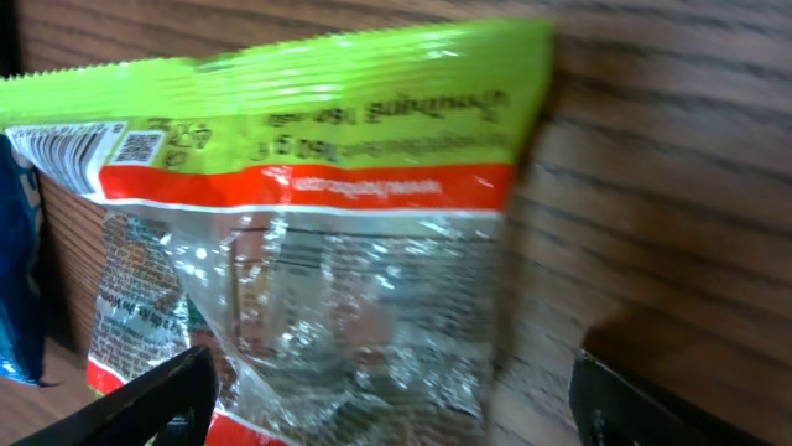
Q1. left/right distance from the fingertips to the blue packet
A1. Left 16.0 cm

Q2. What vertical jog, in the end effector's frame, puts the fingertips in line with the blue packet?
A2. Up 0.4 cm

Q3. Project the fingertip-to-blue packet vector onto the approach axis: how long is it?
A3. ~8.4 cm

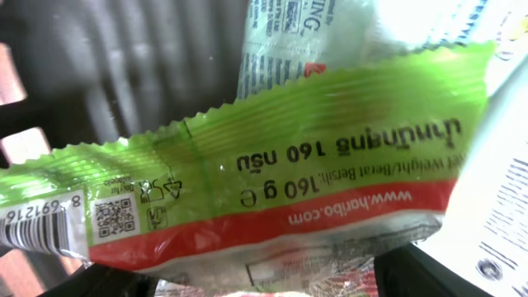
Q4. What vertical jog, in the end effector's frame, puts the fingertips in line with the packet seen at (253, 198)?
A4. Up 3.5 cm

